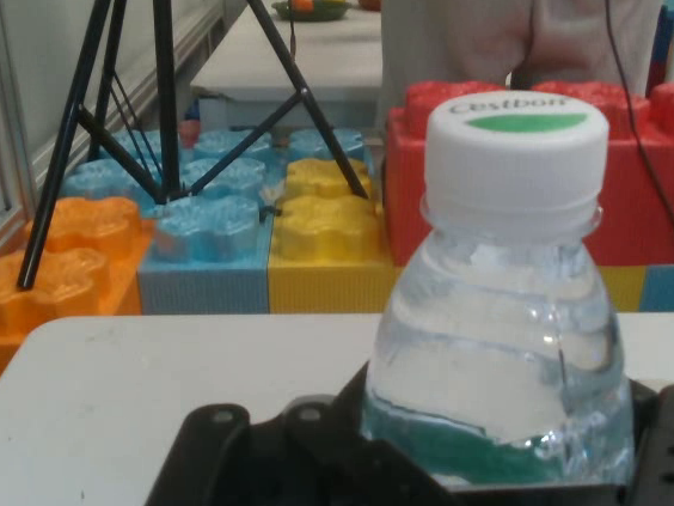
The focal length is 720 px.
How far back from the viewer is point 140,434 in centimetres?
44.9

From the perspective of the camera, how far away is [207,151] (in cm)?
110.6

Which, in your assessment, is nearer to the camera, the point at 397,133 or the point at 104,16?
the point at 104,16

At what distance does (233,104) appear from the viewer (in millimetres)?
1270

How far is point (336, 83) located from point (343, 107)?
0.053m

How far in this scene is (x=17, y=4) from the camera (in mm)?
1043

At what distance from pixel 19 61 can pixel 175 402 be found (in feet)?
2.538

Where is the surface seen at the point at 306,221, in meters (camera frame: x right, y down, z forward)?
(-0.037, -0.038, 0.870)

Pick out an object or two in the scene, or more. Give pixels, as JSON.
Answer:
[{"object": "water bottle", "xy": [500, 318]}]

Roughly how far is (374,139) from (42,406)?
0.850 metres

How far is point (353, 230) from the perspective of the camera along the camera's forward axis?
0.852m

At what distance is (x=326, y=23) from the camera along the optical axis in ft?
6.145

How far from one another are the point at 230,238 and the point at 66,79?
1.856 ft

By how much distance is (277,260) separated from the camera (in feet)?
2.818

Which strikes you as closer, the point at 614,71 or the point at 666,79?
the point at 614,71

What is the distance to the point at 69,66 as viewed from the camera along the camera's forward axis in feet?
4.051

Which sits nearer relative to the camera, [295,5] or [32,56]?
[32,56]

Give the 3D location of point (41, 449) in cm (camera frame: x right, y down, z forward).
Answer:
(-17.7, 11.8, 43.7)
